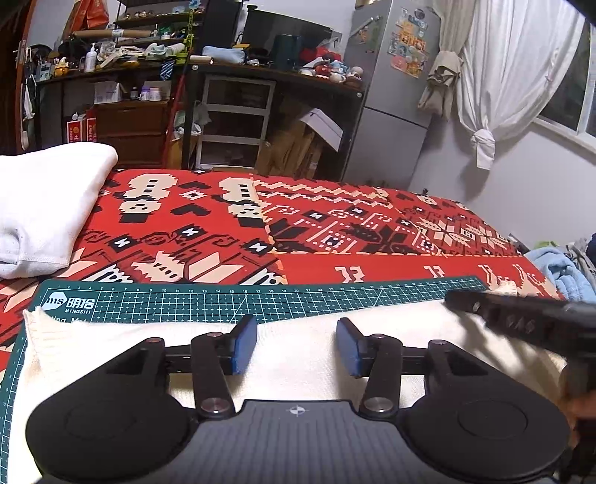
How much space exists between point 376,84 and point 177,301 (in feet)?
5.305

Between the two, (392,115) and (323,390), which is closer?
(323,390)

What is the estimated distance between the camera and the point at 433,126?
5.050 ft

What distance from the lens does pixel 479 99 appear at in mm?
1058

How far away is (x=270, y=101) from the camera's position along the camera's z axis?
1.602 metres

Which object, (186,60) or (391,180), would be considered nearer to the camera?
(186,60)

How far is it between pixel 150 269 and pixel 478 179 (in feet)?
5.316

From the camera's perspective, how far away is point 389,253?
30.2cm

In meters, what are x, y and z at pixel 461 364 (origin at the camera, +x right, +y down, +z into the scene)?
(0.053, 0.034, 0.074)

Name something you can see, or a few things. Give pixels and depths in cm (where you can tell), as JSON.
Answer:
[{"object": "red patterned bedspread", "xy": [335, 231], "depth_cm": 31.9}, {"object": "cream knit garment", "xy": [298, 357], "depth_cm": 14.8}, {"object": "folded white cloth", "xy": [41, 205]}, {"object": "green cutting mat", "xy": [231, 298], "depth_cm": 19.5}]

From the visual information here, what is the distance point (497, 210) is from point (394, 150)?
0.750 m

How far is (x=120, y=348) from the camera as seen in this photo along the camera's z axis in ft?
0.394

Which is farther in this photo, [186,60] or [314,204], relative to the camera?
[186,60]

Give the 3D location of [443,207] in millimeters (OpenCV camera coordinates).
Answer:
(297, -106, 503)

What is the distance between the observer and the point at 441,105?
1.292 metres

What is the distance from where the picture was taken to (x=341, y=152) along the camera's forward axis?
1608 millimetres

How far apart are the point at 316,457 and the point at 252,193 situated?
1.142 ft

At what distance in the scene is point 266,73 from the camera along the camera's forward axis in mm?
1242
